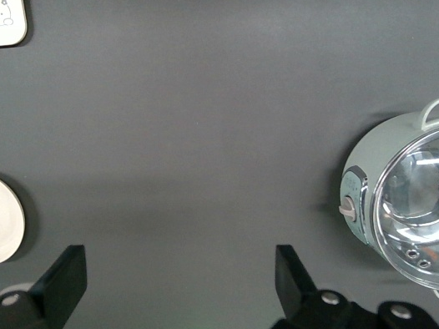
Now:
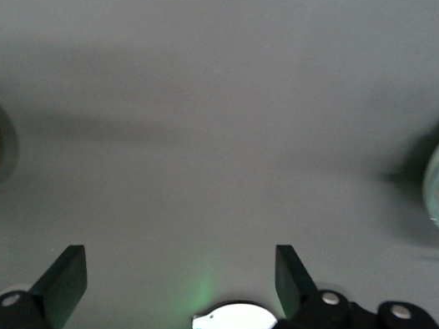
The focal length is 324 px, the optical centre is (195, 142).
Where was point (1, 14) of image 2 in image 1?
[27, 128]
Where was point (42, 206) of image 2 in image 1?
hidden
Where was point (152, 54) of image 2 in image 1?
[123, 139]
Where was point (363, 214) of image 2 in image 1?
[312, 243]
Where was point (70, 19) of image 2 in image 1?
[69, 125]
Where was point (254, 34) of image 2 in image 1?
[187, 116]
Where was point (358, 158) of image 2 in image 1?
[289, 194]
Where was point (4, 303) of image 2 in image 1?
on the gripper
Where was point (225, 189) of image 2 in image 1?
[193, 235]
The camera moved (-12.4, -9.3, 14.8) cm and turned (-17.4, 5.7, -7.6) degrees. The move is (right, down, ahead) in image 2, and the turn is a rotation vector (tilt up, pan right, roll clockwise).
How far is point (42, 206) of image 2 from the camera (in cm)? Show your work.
Same point in image 1: hidden, so can't triangulate
Depth ~ 52.4 cm
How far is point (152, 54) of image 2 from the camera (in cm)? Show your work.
Same point in image 1: (123, 139)
Lens distortion: small
With the camera's turn undone = (123, 139) rotated by (17.4, -5.7, 7.6) degrees = (91, 23)
Disparity in x = 91 - 152 = -61 px
Pixels from centre = 91 - 195 = -104 px
Depth = (focal length * move right - pixels from centre * move ahead) / disparity = (324 * (-12.4) - (-104) * 14.8) / (-61) = (-4017.6 - (-1539.2)) / (-61) = -2478.4 / (-61) = 40.6 cm
